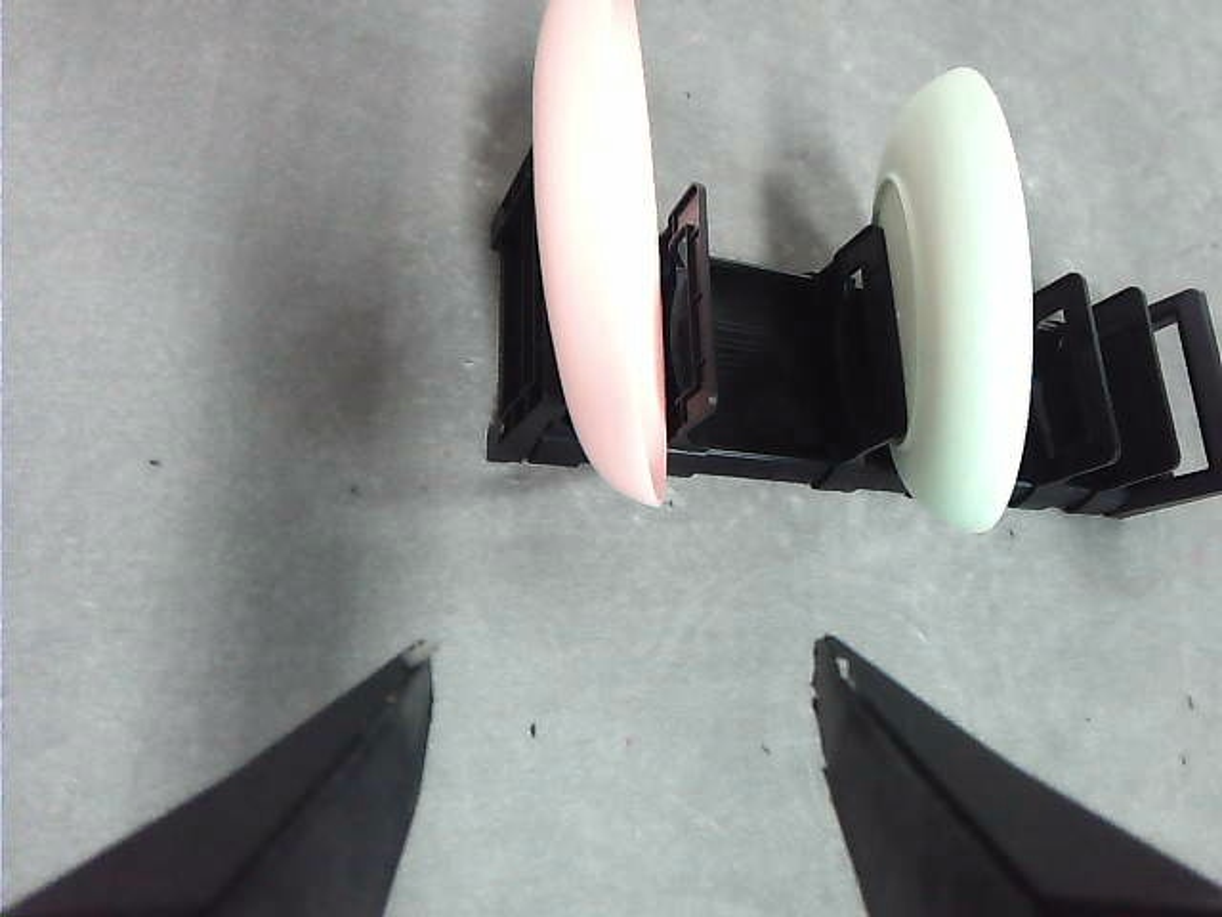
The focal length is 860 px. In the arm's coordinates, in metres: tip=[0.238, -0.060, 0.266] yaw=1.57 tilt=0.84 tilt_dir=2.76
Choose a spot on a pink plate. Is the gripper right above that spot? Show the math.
Pink plate: pixel (596, 205)
Where the gripper would land: (388, 772)
Gap right in the image ≈ 0.018 m
Gap up in the image ≈ 0.139 m
Image right, in the arm's axes = (cos(yaw), sin(yaw)) = (cos(1.57), sin(1.57)) = (0.001, 1.000)
Image up, in the arm's axes = (-sin(yaw), cos(yaw)) = (-1.000, 0.001)
Move = gap right · image right + gap up · image up = 0.018 · (0.001, 1.000) + 0.139 · (-1.000, 0.001) = (-0.139, 0.018) m
New position = tip + move = (0.238, -0.060) + (-0.139, 0.018) = (0.099, -0.042) m
Distance to move = √((-0.139)² + 0.018²) = 0.140 m
Lined up (within 0.02 m)? 0.140 ≥ 0.02, so no
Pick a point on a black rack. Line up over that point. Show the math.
Black rack: pixel (783, 362)
Where the gripper would land: (388, 772)
Gap right in the image ≈ 0.178 m
Gap up in the image ≈ 0.204 m
Image right, in the arm's axes = (cos(yaw), sin(yaw)) = (cos(1.57), sin(1.57)) = (0.001, 1.000)
Image up, in the arm's axes = (-sin(yaw), cos(yaw)) = (-1.000, 0.001)
Move = gap right · image right + gap up · image up = 0.178 · (0.001, 1.000) + 0.204 · (-1.000, 0.001) = (-0.204, 0.178) m
New position = tip + move = (0.238, -0.060) + (-0.204, 0.178) = (0.034, 0.118) m
Distance to move = √((-0.204)² + 0.178²) = 0.271 m
Lined up before the move (within 0.02 m)? 0.271 ≥ 0.02, so no
